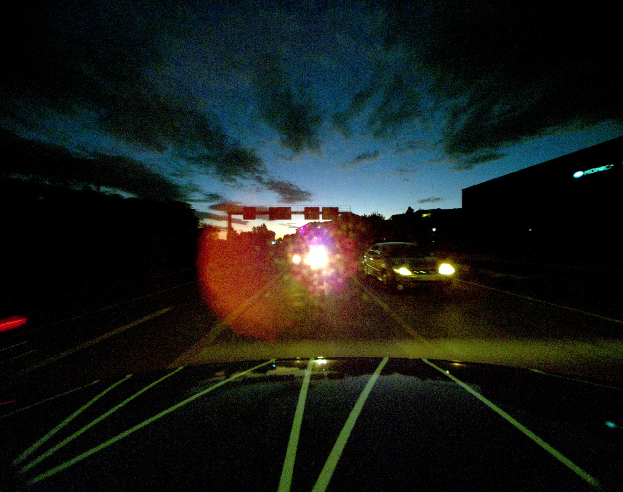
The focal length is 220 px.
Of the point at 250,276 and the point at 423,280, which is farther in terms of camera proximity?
the point at 250,276

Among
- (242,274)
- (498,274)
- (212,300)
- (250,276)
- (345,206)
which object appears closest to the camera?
(212,300)

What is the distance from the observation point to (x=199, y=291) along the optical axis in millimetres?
8345

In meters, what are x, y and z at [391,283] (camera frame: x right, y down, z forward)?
(2.24, 1.01, 6.24)

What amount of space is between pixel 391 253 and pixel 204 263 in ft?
65.4

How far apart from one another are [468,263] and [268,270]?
10785 mm

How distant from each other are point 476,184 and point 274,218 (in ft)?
172

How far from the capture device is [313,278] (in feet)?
34.5

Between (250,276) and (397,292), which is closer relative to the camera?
(397,292)

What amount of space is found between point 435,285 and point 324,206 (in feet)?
113

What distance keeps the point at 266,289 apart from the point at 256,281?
2.07 meters

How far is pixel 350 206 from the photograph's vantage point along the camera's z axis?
1533 inches

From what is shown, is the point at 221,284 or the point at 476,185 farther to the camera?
the point at 476,185

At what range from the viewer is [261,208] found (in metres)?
38.5

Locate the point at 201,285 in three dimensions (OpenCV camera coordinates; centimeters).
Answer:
(-491, 162, 965)

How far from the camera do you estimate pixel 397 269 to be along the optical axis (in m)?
6.34

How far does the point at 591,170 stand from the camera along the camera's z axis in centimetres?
3430

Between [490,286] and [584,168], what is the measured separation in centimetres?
4908

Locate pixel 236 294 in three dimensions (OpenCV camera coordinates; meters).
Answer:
(-2.64, 1.59, 7.64)

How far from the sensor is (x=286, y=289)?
8.07 metres

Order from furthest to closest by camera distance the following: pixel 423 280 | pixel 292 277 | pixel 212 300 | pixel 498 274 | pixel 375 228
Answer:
pixel 375 228, pixel 292 277, pixel 498 274, pixel 212 300, pixel 423 280

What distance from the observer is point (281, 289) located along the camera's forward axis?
324 inches

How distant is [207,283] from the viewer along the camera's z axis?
32.8 feet
